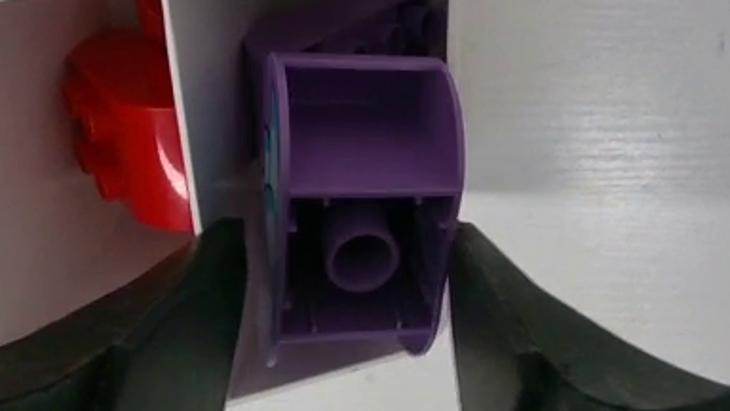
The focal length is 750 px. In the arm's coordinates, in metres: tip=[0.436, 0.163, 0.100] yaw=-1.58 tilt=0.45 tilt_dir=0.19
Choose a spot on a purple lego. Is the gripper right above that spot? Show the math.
Purple lego: at (362, 153)
Spot straight below the gripper: (343, 238)
Offset right in the picture ≈ 0.005 m
Offset up in the picture ≈ 0.024 m
Picture right, in the arm's axes = (cos(yaw), sin(yaw)) = (cos(-1.58), sin(-1.58)) = (-0.009, -1.000)
Picture up, in the arm's axes = (-sin(yaw), cos(yaw)) = (1.000, -0.009)
Move = offset right × picture right + offset up × picture up = 0.005 × (-0.009, -1.000) + 0.024 × (1.000, -0.009) = (0.024, -0.005) m
New position = tip + move = (0.436, 0.163) + (0.024, -0.005) = (0.460, 0.158) m
Distance to move = √(0.024² + (-0.005)²) = 0.025 m
Lined up (within 0.02 m)? 0.025 ≥ 0.02, so no
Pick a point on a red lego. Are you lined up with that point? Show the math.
Red lego: at (116, 80)
Spot straight below the gripper: (343, 238)
Offset right in the picture ≈ -0.056 m
Offset up in the picture ≈ 0.021 m
Picture right, in the arm's axes = (cos(yaw), sin(yaw)) = (cos(-1.58), sin(-1.58)) = (-0.009, -1.000)
Picture up, in the arm's axes = (-sin(yaw), cos(yaw)) = (1.000, -0.009)
Move = offset right × picture right + offset up × picture up = -0.056 × (-0.009, -1.000) + 0.021 × (1.000, -0.009) = (0.022, 0.056) m
New position = tip + move = (0.436, 0.163) + (0.022, 0.056) = (0.458, 0.219) m
Distance to move = √(0.022² + 0.056²) = 0.060 m
Lined up (within 0.02 m)? 0.060 ≥ 0.02, so no
